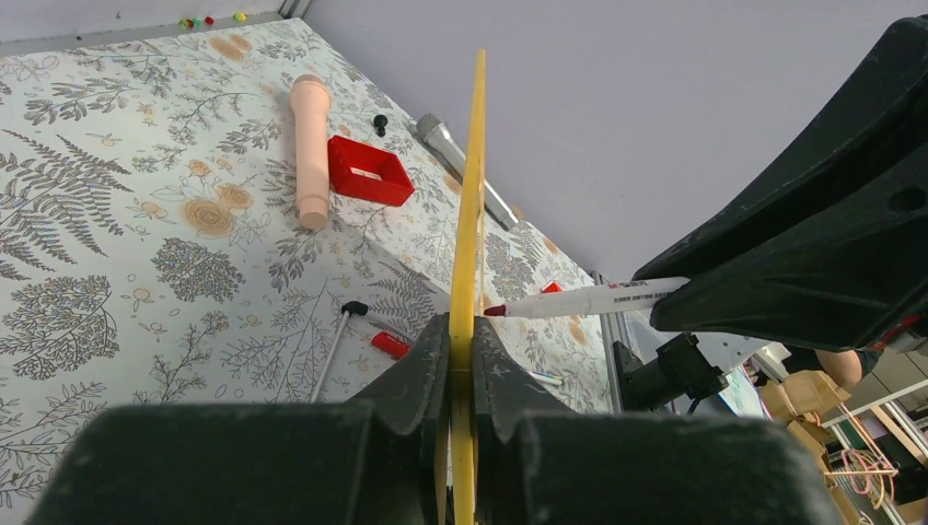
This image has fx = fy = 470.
Query: If a laser pointer's dot moved from the marker @ column 619, row 295 to the red eraser @ column 384, row 341 on a screen displaying this picture, would it travel left or right?
a) left
b) right
Result: a
Query: After exchanging the two side halves of this picture, would the left half contain the marker @ column 619, row 295?
a) no
b) yes
Result: b
Query: Someone ordered these by distance from the lens, farthest first: the marker @ column 619, row 295, then the red eraser @ column 384, row 341. Is that correct or wrong?
a) wrong
b) correct
Result: a
